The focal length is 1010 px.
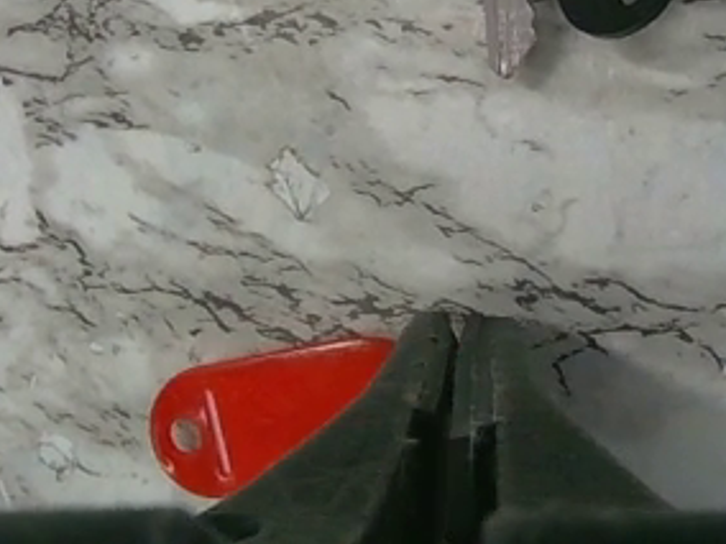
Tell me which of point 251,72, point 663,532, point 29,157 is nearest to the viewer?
point 663,532

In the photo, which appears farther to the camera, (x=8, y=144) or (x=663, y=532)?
(x=8, y=144)

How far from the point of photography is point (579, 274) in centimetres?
14.7

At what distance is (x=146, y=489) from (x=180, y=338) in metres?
0.03

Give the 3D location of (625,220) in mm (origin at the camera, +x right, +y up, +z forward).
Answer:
(38, 7, 143)

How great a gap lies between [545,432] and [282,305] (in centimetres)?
8.0

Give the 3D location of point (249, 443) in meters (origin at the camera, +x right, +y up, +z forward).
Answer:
(-0.018, -0.027, 0.168)

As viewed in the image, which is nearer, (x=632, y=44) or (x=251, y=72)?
(x=632, y=44)

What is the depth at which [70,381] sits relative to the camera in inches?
7.45

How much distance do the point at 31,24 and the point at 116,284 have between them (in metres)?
0.05

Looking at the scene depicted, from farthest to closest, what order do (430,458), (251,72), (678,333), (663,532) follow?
(251,72), (678,333), (430,458), (663,532)

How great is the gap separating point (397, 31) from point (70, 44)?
0.208 ft

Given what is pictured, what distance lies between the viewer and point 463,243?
0.507 ft

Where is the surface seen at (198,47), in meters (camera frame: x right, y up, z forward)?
(-0.027, 0.038, 0.173)

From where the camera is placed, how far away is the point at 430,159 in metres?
0.16

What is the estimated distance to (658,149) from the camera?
5.53 inches

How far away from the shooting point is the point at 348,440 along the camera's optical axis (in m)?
0.10

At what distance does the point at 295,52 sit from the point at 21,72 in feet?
0.18

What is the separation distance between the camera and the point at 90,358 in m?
0.19

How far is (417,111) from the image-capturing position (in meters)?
0.16

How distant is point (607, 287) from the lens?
145 millimetres

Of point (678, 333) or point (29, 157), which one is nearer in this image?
point (678, 333)

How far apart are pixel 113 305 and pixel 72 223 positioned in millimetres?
17
